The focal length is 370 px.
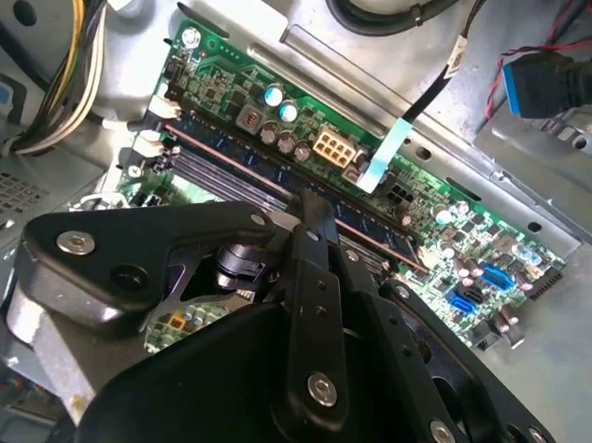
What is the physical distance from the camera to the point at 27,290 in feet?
0.22

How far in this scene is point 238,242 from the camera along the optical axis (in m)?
0.11

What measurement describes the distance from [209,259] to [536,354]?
0.20 meters

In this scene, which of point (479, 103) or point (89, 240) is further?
point (479, 103)

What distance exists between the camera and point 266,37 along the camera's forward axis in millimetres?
167

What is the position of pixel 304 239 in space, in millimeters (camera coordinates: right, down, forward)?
(3, 6, 118)

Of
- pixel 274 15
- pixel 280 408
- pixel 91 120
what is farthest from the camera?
pixel 91 120

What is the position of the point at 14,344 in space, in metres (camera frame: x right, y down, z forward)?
(-0.056, 0.025, 0.073)

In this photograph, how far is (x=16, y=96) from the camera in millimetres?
182

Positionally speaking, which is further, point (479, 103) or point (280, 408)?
point (479, 103)

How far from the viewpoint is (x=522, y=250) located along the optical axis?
208 millimetres

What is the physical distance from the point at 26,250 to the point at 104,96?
0.14 m

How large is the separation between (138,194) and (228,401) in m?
0.16

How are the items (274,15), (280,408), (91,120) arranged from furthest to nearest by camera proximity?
(91,120)
(274,15)
(280,408)

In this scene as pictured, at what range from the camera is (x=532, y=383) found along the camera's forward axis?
20.4 centimetres

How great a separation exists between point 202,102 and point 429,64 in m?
0.11

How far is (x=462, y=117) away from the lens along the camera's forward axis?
190mm

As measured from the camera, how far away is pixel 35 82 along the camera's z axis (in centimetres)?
17.6

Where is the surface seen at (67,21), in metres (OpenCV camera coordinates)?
(-0.104, -0.091, 0.166)

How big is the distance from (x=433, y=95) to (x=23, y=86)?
198mm

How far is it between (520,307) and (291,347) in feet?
0.71

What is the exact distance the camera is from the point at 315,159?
0.18 m
